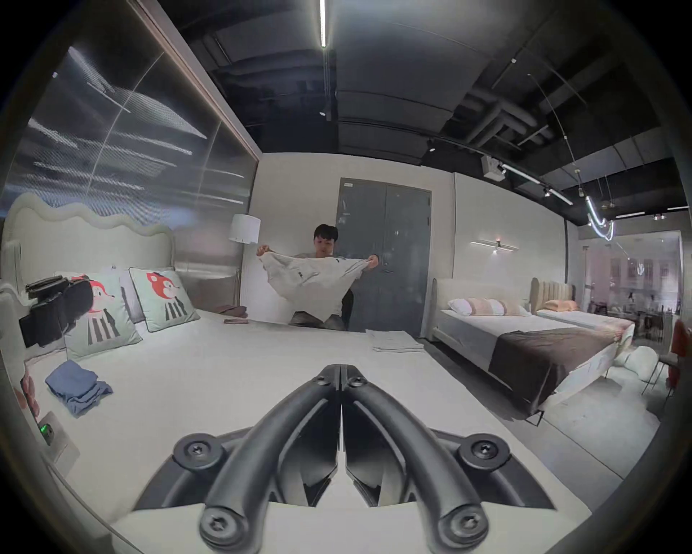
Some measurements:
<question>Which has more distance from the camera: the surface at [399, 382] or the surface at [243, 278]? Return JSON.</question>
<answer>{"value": "surface at [243, 278]"}</answer>
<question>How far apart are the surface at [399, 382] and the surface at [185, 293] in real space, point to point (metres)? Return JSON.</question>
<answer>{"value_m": 1.33}</answer>
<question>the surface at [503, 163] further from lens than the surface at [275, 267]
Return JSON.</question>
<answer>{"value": true}</answer>
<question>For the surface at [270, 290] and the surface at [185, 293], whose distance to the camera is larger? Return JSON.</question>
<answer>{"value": "surface at [270, 290]"}</answer>
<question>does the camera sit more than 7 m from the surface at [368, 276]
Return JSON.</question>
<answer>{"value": false}</answer>
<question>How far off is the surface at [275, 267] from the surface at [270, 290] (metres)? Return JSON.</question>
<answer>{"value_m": 1.75}</answer>
